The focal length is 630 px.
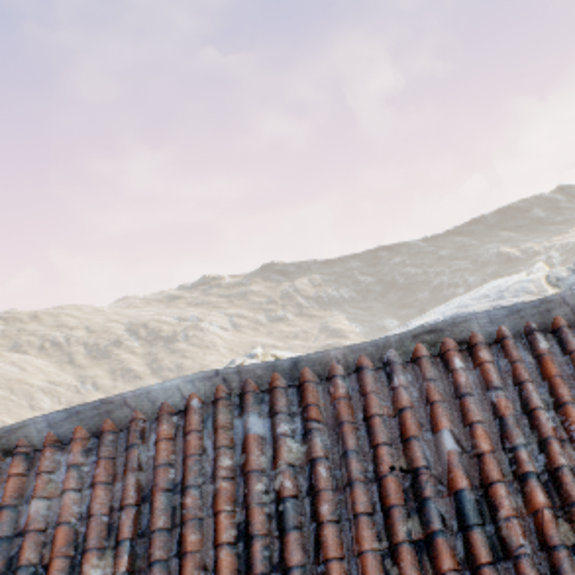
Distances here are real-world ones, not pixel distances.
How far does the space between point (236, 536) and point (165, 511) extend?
0.47 m

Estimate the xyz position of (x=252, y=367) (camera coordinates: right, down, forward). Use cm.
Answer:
(-21, 55, 418)

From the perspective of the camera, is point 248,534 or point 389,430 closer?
point 248,534

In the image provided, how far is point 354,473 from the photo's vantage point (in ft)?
11.1

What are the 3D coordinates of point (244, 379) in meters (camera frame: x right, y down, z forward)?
(-0.26, 0.62, 4.17)

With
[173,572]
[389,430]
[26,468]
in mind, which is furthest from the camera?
[26,468]

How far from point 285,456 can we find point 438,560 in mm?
1117

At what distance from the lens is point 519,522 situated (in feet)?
9.55

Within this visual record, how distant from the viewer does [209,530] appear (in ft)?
11.3

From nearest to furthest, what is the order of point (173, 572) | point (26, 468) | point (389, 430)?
1. point (173, 572)
2. point (389, 430)
3. point (26, 468)

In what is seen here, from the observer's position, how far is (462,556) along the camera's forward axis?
290cm

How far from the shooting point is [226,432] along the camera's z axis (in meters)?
3.89

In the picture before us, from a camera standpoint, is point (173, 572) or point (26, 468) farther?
point (26, 468)

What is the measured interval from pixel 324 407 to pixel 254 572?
44.6 inches

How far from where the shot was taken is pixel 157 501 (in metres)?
3.64

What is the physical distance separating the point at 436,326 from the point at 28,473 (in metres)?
2.72

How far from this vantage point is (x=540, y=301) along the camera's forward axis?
12.9 ft

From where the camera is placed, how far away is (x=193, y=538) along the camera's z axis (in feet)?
11.1

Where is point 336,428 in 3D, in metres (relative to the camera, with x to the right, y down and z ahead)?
(0.30, 0.86, 3.72)

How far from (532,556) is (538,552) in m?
0.04

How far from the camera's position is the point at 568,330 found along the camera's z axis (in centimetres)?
379

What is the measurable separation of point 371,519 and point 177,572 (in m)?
1.07
